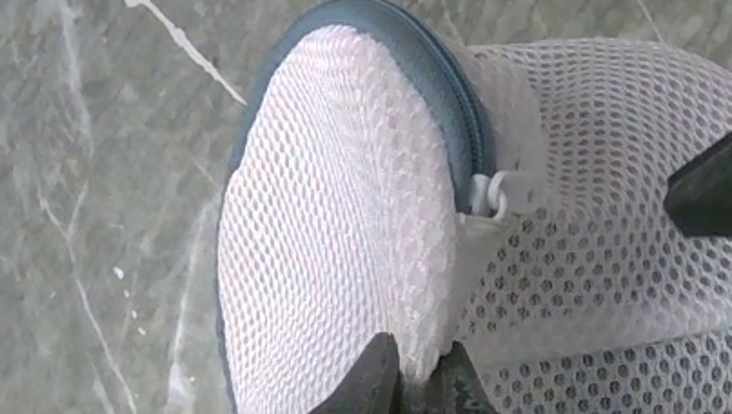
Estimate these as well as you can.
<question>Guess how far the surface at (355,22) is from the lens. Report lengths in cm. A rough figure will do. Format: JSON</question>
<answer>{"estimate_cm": 17}</answer>
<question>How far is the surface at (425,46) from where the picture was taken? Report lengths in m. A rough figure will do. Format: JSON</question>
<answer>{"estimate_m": 0.15}</answer>
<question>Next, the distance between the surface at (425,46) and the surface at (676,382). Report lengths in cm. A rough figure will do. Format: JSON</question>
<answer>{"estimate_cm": 9}</answer>
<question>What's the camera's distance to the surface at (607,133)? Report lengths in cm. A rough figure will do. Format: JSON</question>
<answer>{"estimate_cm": 18}</answer>
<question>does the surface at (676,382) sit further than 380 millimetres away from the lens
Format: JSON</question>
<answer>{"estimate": false}</answer>
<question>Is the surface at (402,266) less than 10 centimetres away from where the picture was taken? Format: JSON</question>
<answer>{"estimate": false}</answer>
